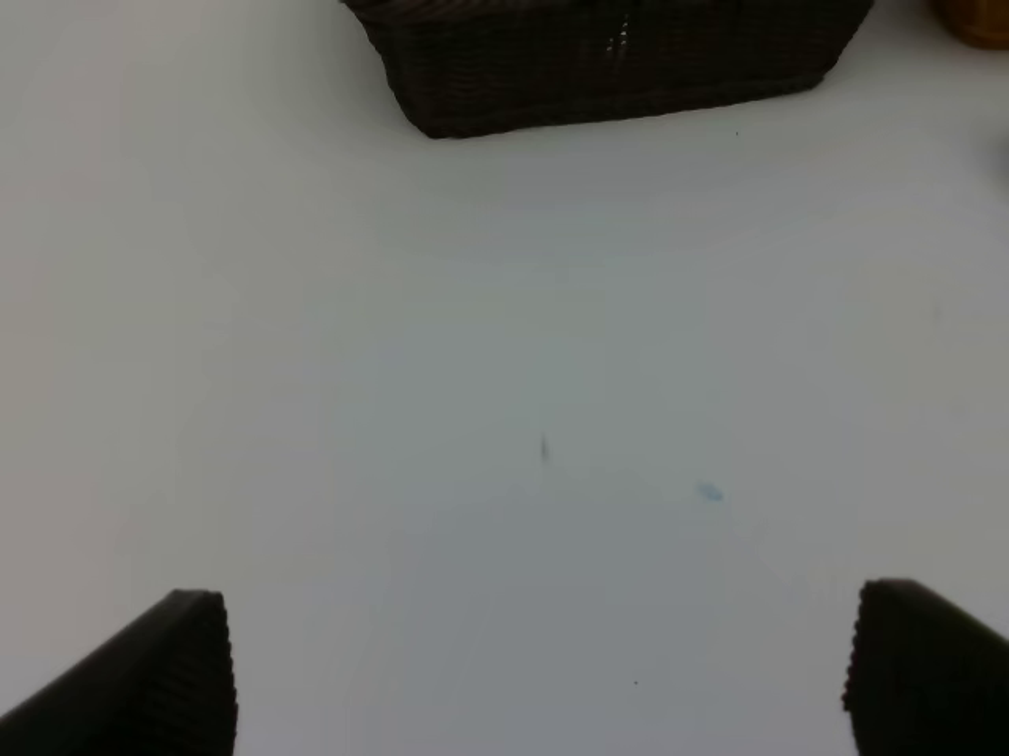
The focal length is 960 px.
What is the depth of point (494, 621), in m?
0.369
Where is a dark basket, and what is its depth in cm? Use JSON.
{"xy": [475, 66], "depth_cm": 48.1}
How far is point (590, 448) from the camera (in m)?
0.415
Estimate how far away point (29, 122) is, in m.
0.540
